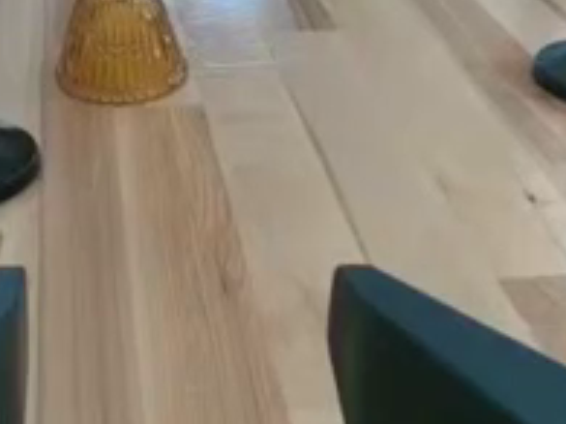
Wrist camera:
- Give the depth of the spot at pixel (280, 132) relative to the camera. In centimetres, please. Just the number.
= 47.1
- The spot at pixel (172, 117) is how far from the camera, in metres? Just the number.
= 0.478
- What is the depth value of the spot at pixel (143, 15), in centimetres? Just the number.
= 48.7
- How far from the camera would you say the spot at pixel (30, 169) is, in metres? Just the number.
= 0.419
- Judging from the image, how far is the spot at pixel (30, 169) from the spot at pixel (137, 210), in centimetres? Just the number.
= 5.6
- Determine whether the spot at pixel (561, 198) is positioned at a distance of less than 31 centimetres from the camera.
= no
